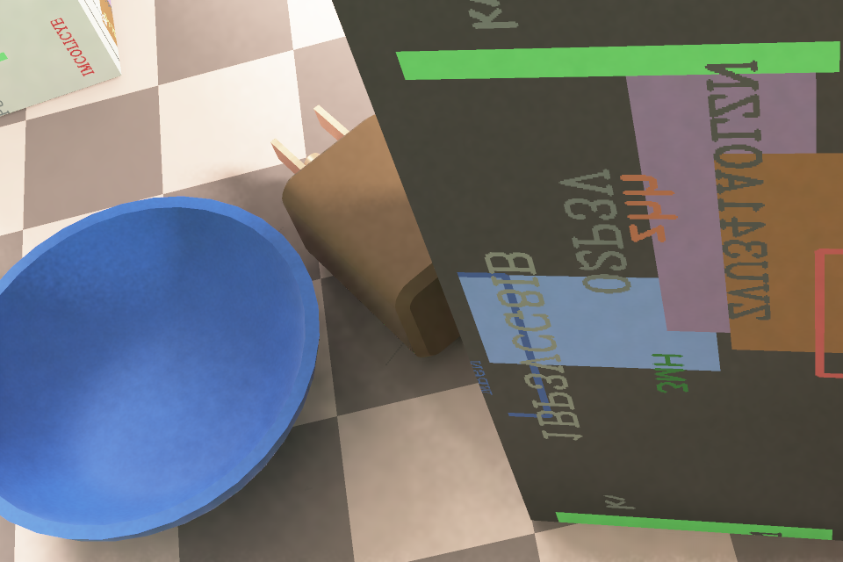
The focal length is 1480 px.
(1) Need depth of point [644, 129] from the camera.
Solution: 18.4 centimetres
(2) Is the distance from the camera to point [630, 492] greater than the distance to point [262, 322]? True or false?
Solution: false
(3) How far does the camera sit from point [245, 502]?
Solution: 31.0 centimetres
